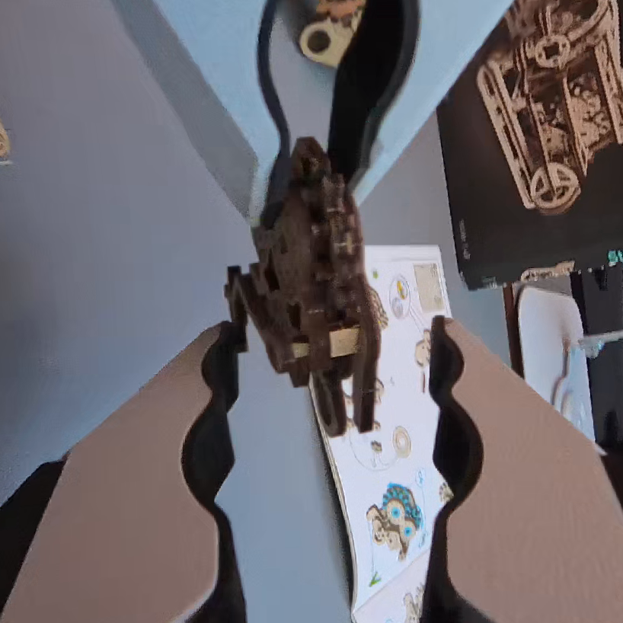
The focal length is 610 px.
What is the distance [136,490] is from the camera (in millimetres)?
86

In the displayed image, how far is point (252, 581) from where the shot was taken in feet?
0.67

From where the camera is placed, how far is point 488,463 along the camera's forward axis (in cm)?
8.8

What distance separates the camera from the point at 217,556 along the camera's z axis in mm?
74

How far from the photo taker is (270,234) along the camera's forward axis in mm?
116

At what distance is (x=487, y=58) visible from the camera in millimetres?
361

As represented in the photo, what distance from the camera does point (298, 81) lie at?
27.5cm

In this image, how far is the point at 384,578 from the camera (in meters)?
0.26

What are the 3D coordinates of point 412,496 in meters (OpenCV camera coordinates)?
(0.050, 0.090, 0.281)

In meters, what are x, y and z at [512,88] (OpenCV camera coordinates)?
(0.114, -0.120, 0.351)

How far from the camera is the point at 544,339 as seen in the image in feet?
1.56

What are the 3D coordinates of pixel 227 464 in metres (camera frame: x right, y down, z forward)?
(-0.015, 0.029, 0.110)
